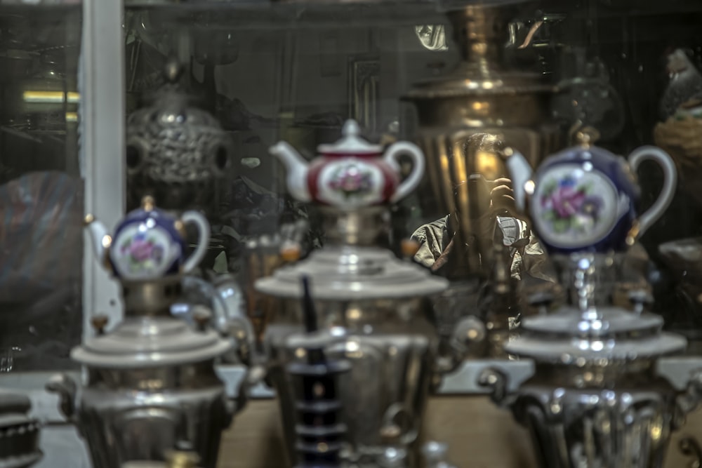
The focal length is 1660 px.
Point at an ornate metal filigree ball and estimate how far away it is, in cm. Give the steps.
Pixel: (176, 150)
Opposite edges: (166, 64), (186, 208)
Span in pixels = sqrt((186 - 166)^2 + (208 - 64)^2) = 145 px
Real span: about 20.5 cm
Distance from the camera = focal length * real span / span in pixels = 1660 * 20.5 / 145 = 234.7 cm
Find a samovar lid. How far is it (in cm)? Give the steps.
Pixel: (352, 276)
Opposite edges: (255, 283), (445, 280)
Span in pixels = sqrt((445 - 255)^2 + (283 - 280)^2) = 190 px
Real span: about 23.3 cm
Distance from the camera = focal length * real span / span in pixels = 1660 * 23.3 / 190 = 203.6 cm
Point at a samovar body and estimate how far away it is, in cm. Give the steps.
Pixel: (373, 362)
Opposite edges: (276, 317), (426, 398)
Span in pixels = sqrt((426 - 276)^2 + (398 - 317)^2) = 170 px
Real span: about 20.8 cm
Distance from the camera = focal length * real span / span in pixels = 1660 * 20.8 / 170 = 203.1 cm
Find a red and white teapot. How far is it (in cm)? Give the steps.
Pixel: (351, 172)
Opposite edges: (288, 172), (422, 172)
Span in pixels = 422 - 288 = 134 px
Real span: about 16.7 cm
Distance from the camera = focal length * real span / span in pixels = 1660 * 16.7 / 134 = 206.9 cm
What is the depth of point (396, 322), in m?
2.024
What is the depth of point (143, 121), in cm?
235.7
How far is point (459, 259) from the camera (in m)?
2.439
